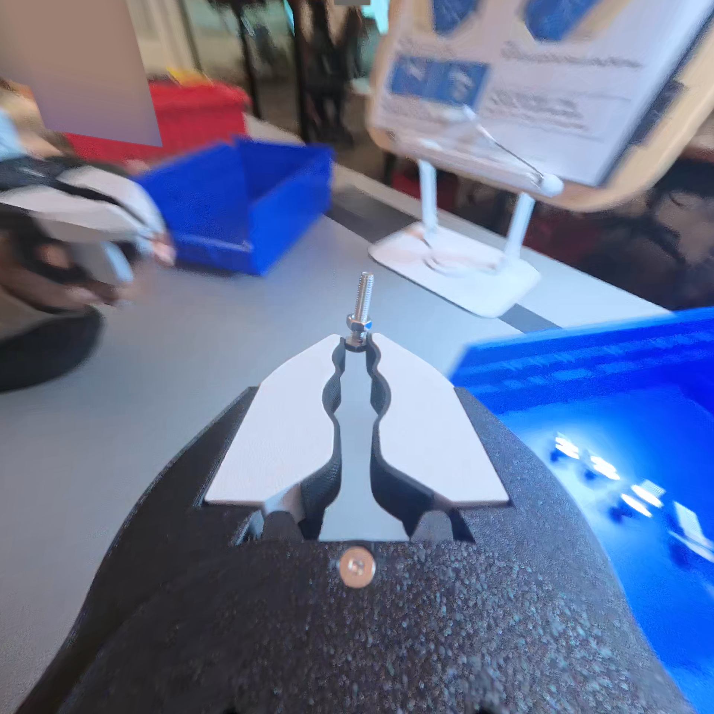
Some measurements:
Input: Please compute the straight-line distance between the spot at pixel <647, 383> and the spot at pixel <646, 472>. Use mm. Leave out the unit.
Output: 100
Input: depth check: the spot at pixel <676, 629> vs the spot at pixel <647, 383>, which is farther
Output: spot at pixel <647, 383>
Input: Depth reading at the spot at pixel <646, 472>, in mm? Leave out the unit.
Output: 260
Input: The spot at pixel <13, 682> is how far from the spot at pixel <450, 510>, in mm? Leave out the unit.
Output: 296
